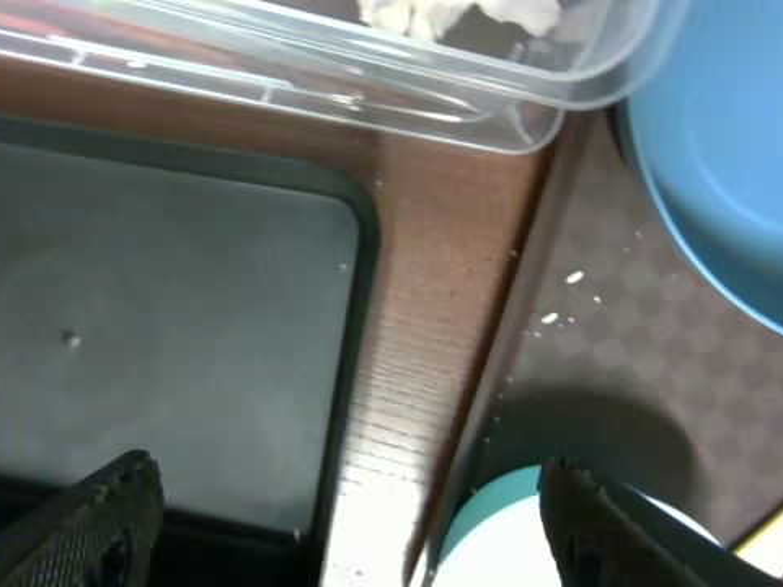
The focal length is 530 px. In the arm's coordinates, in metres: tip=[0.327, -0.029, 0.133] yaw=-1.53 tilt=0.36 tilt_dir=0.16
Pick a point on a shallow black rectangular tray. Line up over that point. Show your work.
Shallow black rectangular tray: pixel (69, 310)
Spot straight below the gripper: (363, 338)
Error right in the image: about -0.136 m
Error up in the image: about 0.010 m
Image right, in the arm's axes = (cos(yaw), sin(yaw)) = (cos(-1.53), sin(-1.53)) = (0.041, -0.999)
Image up, in the arm's axes = (-sin(yaw), cos(yaw)) = (0.999, 0.041)
Move = error right * image right + error up * image up = -0.136 * (0.041, -0.999) + 0.010 * (0.999, 0.041) = (0.004, 0.136) m
New position = tip + move = (0.327, -0.029) + (0.004, 0.136) = (0.331, 0.107) m
Length of the move = sqrt(0.004^2 + 0.136^2) = 0.136 m
Lined up before moving (within 0.02 m)? 0.136 >= 0.02, so no
